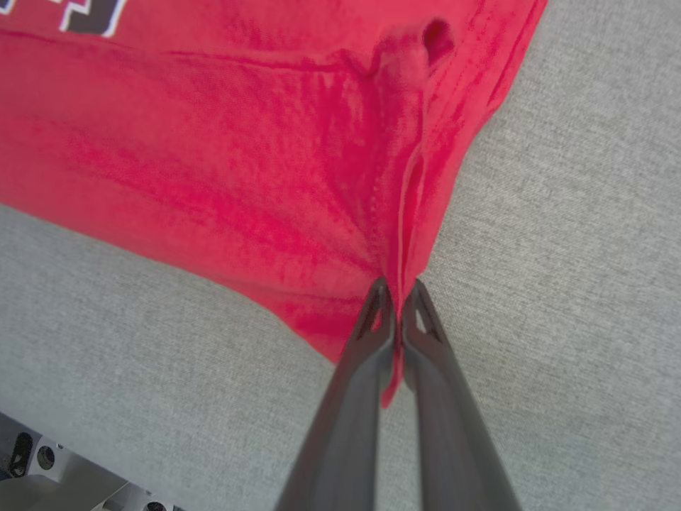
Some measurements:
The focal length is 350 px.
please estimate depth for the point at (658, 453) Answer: roughly 12.2 centimeters
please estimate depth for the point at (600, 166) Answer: roughly 12.0 centimeters
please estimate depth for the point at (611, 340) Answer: roughly 12.2 centimeters
